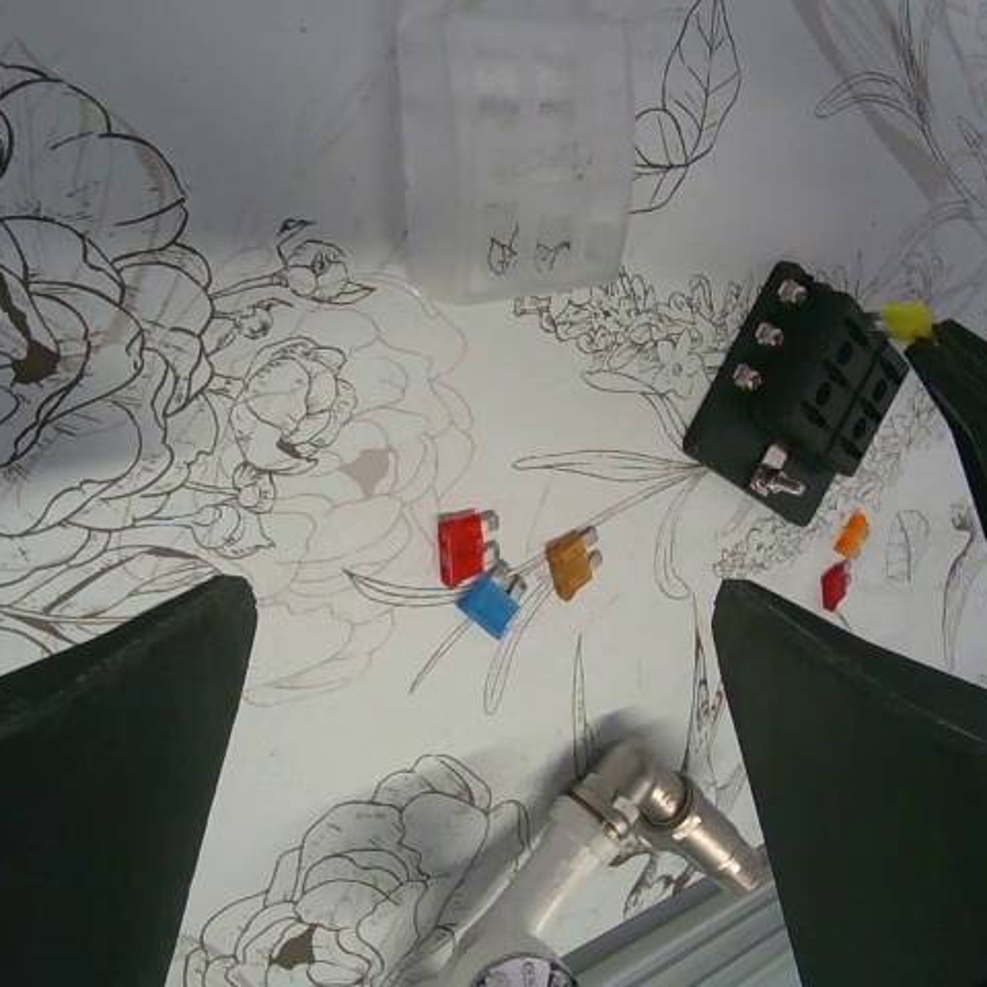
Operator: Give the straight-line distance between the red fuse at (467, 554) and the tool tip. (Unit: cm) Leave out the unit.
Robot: 7.7
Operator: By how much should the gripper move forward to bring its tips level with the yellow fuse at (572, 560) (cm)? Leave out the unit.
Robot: 6.3
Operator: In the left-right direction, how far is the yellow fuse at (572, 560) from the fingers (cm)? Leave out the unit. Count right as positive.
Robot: 3.2
